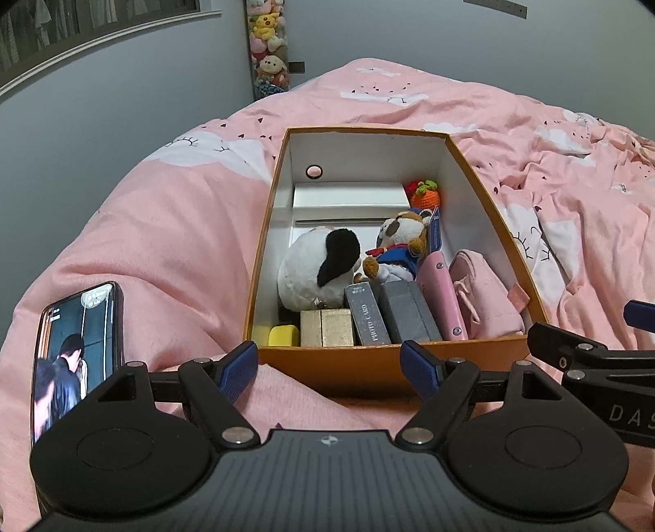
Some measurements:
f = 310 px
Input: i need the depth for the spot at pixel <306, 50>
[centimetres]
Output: 176.8
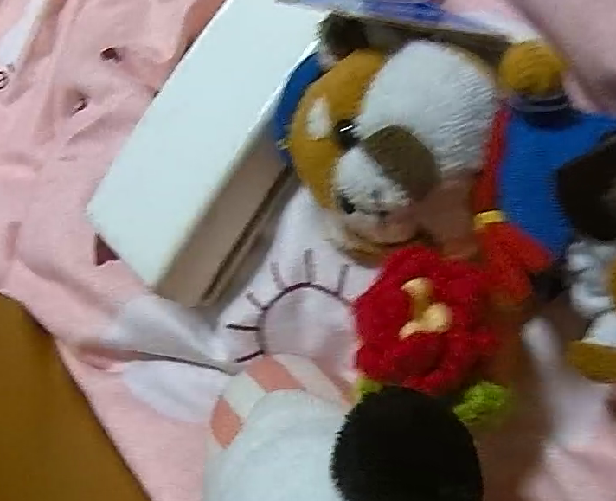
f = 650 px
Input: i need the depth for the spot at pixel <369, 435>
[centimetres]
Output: 12.2
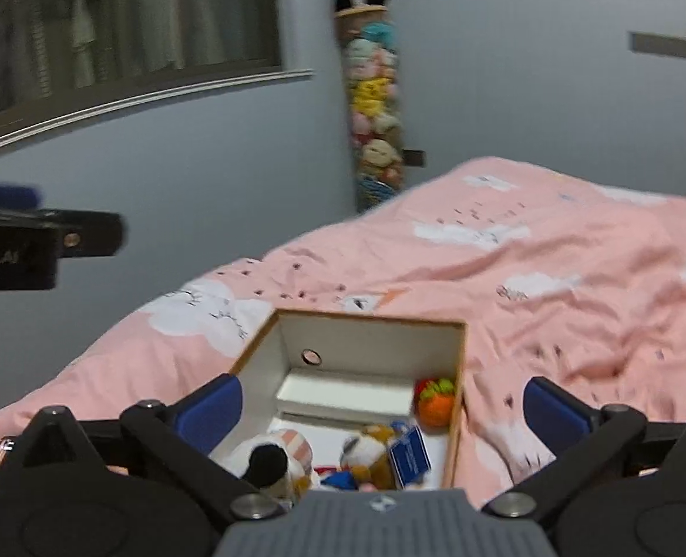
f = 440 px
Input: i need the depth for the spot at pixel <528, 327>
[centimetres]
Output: 56.9
